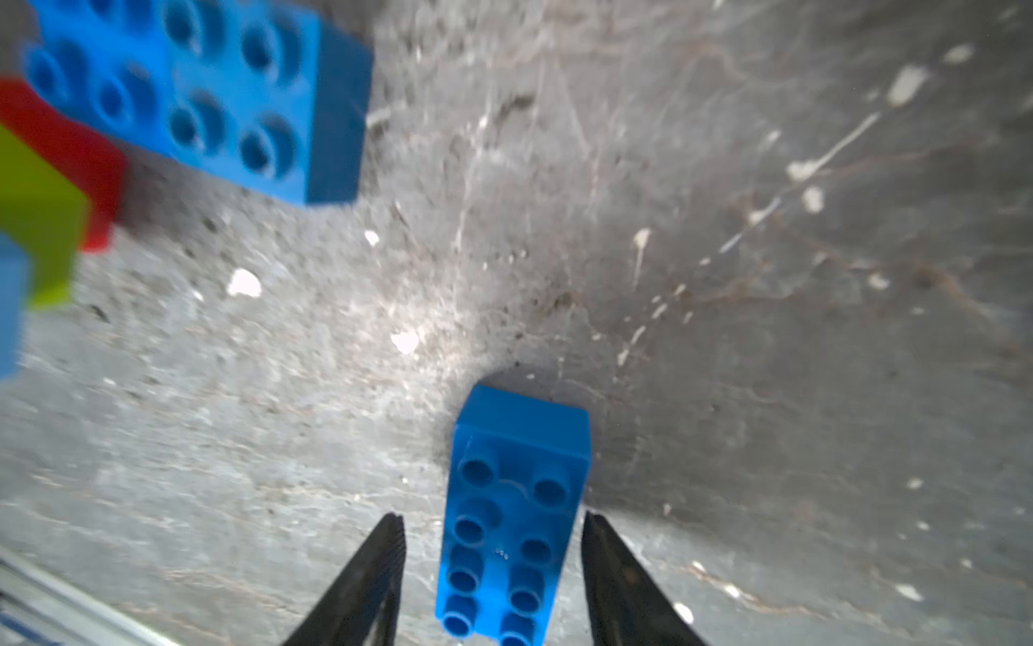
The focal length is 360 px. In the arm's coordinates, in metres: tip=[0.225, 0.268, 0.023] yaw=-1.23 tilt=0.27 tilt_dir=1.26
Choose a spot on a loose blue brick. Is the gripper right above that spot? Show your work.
Loose blue brick: pixel (517, 504)
Where the gripper would land: (501, 530)
Offset right in the image: about 0.005 m
Offset up in the image: about 0.015 m
Image right, in the arm's axes = (cos(yaw), sin(yaw)) = (cos(-1.23), sin(-1.23)) = (0.334, -0.942)
Image up, in the arm's axes = (-sin(yaw), cos(yaw)) = (0.942, 0.334)
Move = offset right * image right + offset up * image up = 0.005 * (0.334, -0.942) + 0.015 * (0.942, 0.334) = (0.016, 0.000) m
Target = tip + move = (0.225, 0.268) + (0.016, 0.000) = (0.241, 0.268) m
Length of the move = sqrt(0.016^2 + 0.000^2) = 0.016 m
Lined up (within 0.02 m)? 0.016 < 0.02, so yes
